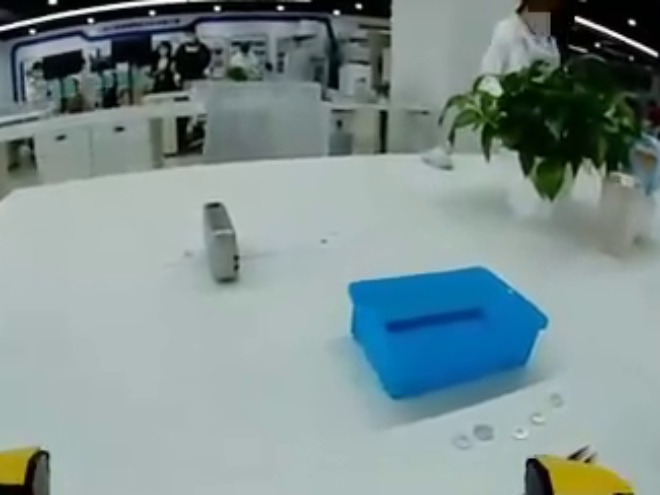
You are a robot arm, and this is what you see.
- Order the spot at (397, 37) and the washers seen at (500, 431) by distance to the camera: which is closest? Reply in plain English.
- The washers seen at (500, 431) is closer to the camera.
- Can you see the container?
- yes
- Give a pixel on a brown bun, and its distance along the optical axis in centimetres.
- I can't find the brown bun in this picture.
